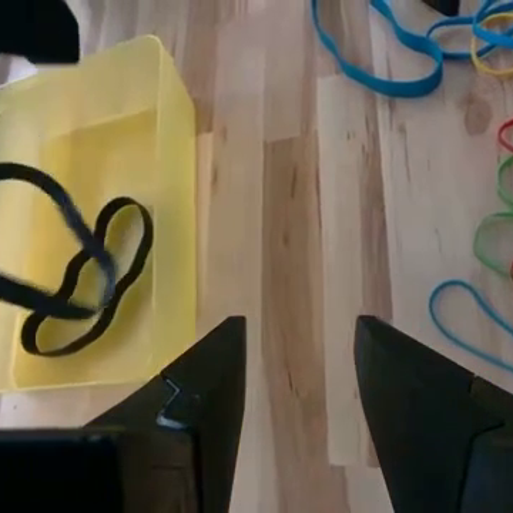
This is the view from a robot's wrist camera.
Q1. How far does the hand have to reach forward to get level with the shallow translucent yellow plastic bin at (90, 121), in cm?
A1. Looks like 34.8 centimetres.

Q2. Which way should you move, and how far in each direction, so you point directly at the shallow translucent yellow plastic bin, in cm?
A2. Correction is 17.5 centimetres left and 3.0 centimetres up.

